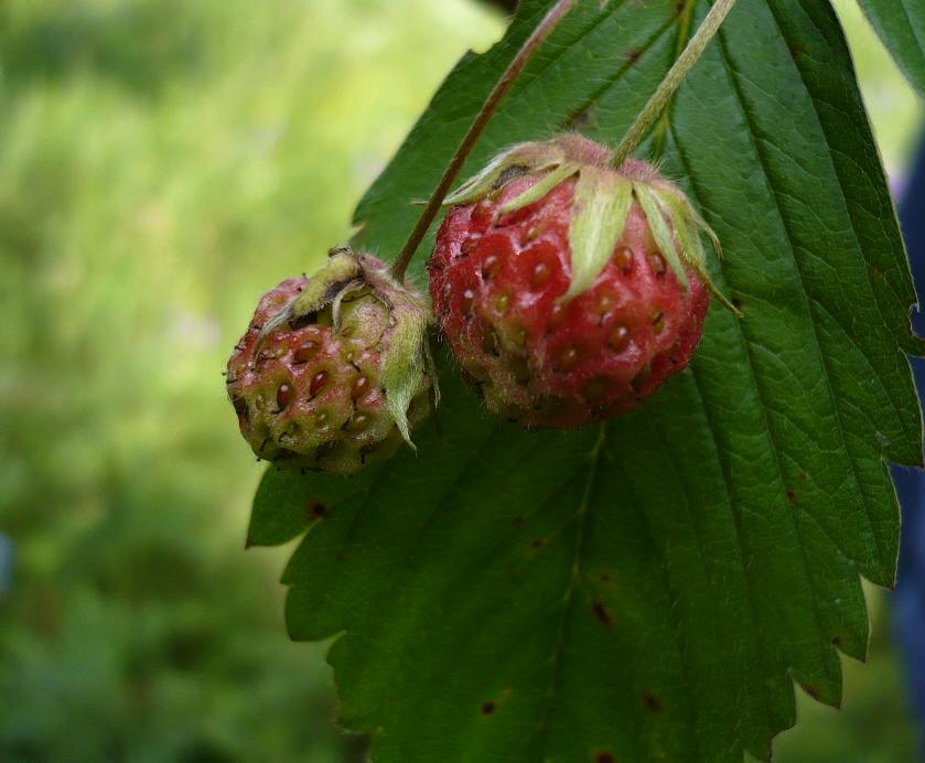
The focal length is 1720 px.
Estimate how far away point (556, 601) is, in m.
0.105
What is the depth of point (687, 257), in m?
0.085
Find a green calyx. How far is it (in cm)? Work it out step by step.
Position in the image: (600, 205)
Edge pixels: (492, 161), (721, 254)
Size in pixels = √((721 − 492)² + (254 − 161)²) = 247 px
Real size ≈ 1.2 cm
Distance from the camera = focal length × real size ÷ size in pixels = 1720 × 1.2 ÷ 247 = 8.4 cm
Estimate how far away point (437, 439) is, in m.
0.102
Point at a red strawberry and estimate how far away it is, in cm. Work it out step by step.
Position in the image: (568, 283)
Edge pixels: (552, 142), (585, 422)
Size in pixels = √((585 − 552)² + (422 − 142)²) = 282 px
Real size ≈ 1.4 cm
Distance from the camera = focal length × real size ÷ size in pixels = 1720 × 1.4 ÷ 282 = 8.5 cm
